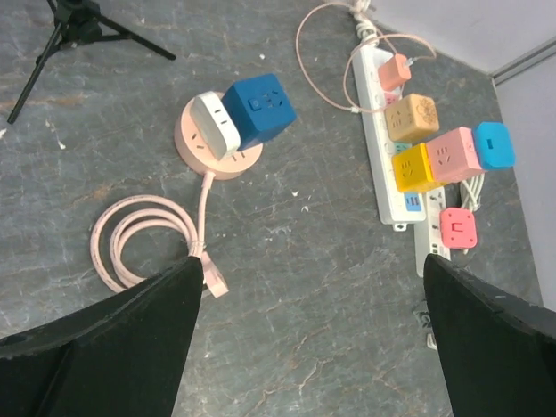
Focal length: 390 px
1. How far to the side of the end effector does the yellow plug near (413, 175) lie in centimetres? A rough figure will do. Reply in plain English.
15cm to the right, more or less.
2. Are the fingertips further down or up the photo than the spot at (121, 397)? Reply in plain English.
The fingertips are further up in the photo.
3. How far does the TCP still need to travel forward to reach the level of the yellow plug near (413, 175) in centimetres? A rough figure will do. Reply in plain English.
That'd be 32cm.
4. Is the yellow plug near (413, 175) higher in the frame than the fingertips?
Yes.
